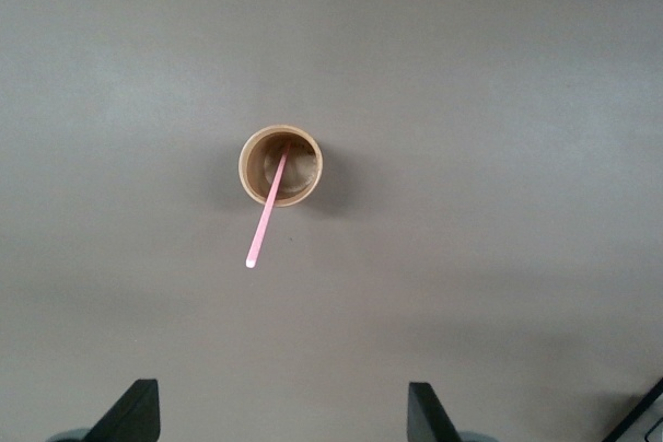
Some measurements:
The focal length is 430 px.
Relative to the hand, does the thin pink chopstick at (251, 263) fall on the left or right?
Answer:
left
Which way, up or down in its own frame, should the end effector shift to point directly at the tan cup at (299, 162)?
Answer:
up
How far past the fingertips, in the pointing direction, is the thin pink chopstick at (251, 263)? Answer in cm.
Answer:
19.5 centimeters
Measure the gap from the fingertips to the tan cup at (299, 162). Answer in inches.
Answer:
15.7 inches
